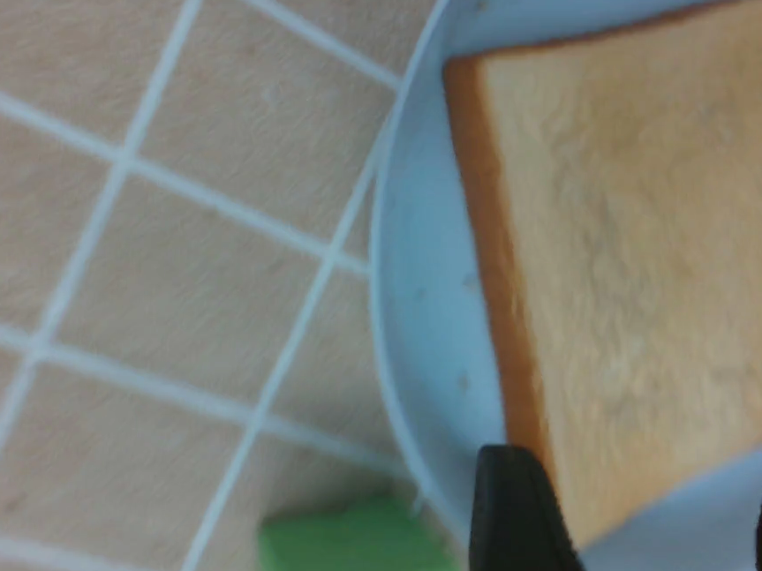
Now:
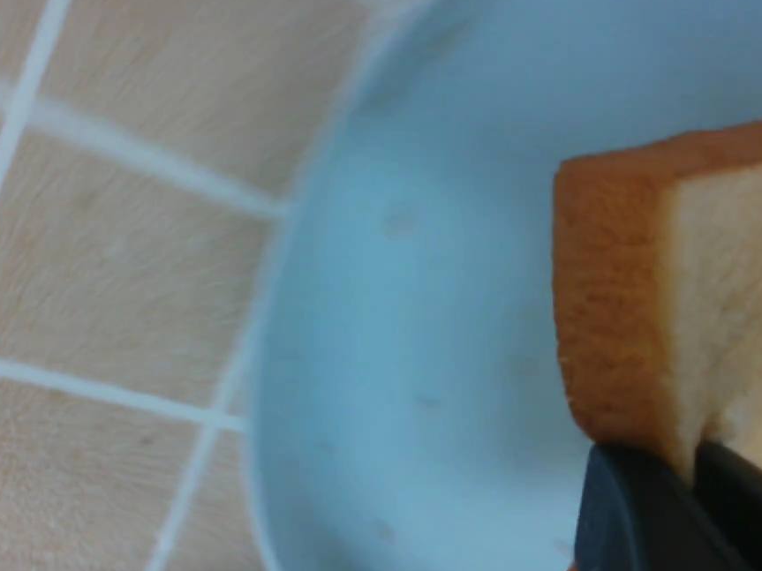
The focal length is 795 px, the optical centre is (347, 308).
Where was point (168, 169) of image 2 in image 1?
[316, 30]
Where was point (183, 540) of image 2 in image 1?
[296, 362]
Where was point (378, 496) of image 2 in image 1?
[459, 348]
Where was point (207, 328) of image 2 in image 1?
[333, 175]
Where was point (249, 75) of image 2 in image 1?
out of view
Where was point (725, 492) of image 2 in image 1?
on the gripper
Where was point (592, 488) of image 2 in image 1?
on the gripper
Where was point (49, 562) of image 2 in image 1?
[190, 362]
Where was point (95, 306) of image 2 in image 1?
[248, 141]
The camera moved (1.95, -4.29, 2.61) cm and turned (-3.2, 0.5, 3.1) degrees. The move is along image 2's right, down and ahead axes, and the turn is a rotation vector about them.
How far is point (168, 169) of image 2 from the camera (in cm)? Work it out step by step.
Same point in image 1: (316, 30)
Lens distortion: small
Corrected for the turn = (316, 30) rotated by (3.2, -0.5, -3.1) degrees = (292, -19)
Disparity in y = -19 - 169 = -188 px
Pixels from centre = -19 - 308 = -327 px
Depth = (focal length · move down - pixels from centre · move ahead) / disparity = (795 · (-4.29) - (-327) · 2.61) / (-188) = (-3410.55 - (-853.47)) / (-188) = -2557.08 / (-188) = 13.6 cm
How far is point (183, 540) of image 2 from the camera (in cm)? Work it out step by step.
Same point in image 1: (296, 362)
Lens distortion: small
Corrected for the turn = (296, 362) rotated by (3.2, -0.5, -3.1) degrees = (291, 320)
Disparity in y = 320 - 540 = -220 px
Pixels from centre = 320 - 308 = 12 px
Depth = (focal length · move down - pixels from centre · move ahead) / disparity = (795 · (-4.29) - 12 · 2.61) / (-220) = (-3410.55 - 31.32) / (-220) = -3441.87 / (-220) = 15.6 cm
